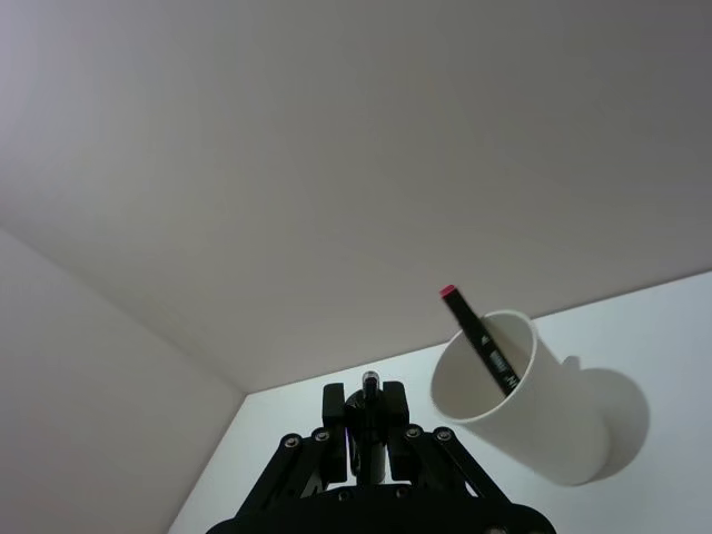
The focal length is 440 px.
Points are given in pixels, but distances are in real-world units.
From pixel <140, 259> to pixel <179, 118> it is 32.8 cm.
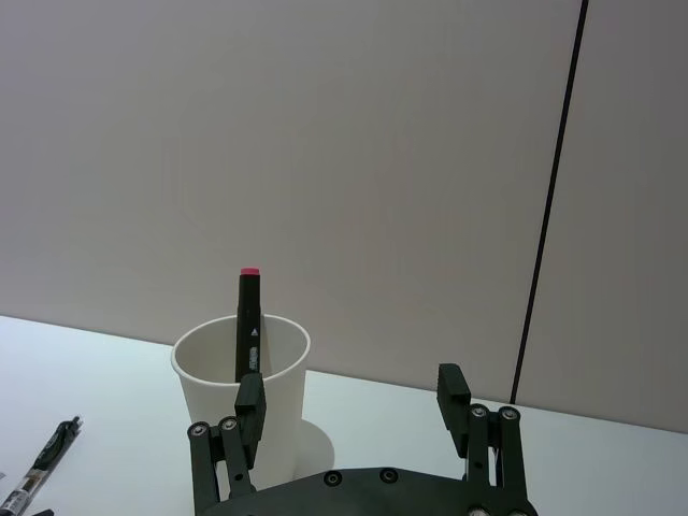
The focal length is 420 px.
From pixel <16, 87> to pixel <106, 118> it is 10.3 cm.
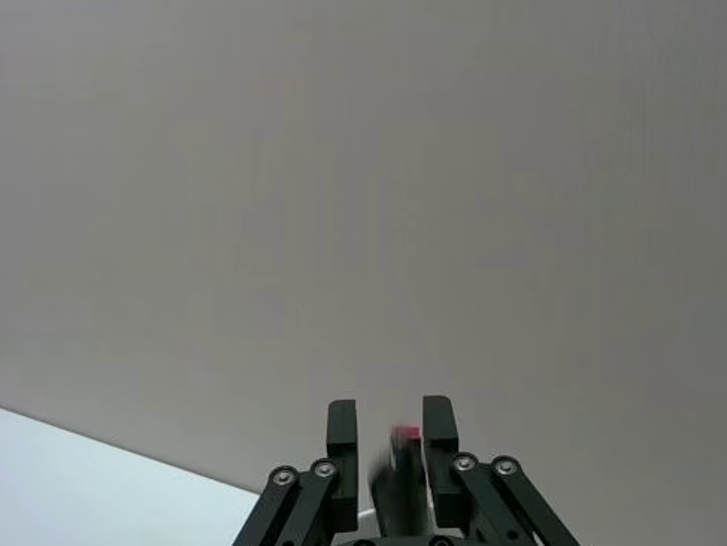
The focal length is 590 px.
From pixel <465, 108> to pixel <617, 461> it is 19.9 cm.
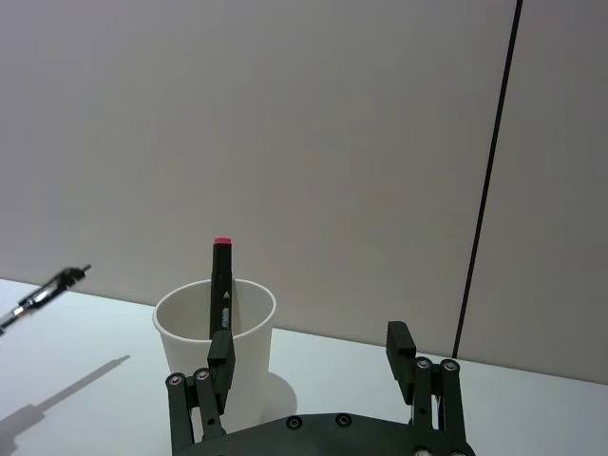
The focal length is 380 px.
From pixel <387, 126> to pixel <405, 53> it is 6.1 cm.
